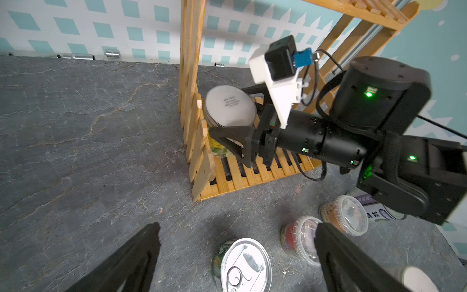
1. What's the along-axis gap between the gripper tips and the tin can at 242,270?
roughly 0.063 m
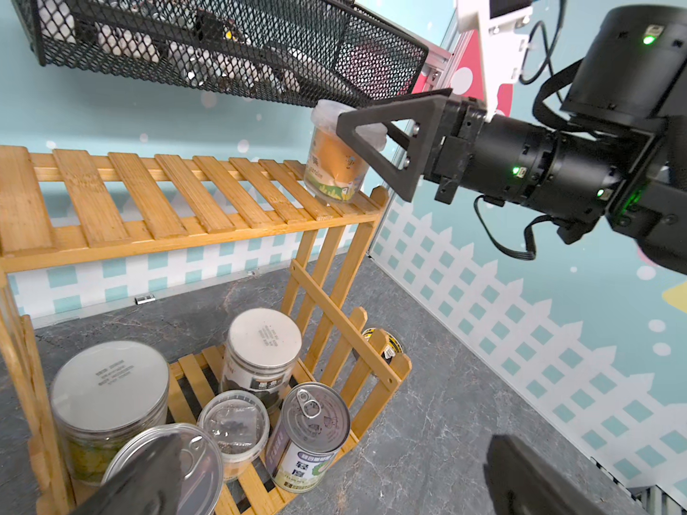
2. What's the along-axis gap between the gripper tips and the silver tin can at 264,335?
roughly 0.233 m
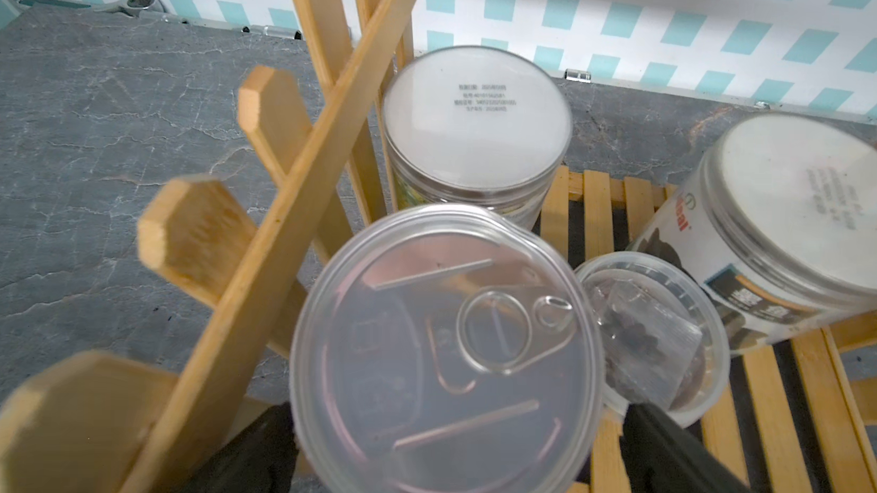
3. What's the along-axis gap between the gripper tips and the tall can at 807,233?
roughly 0.056 m
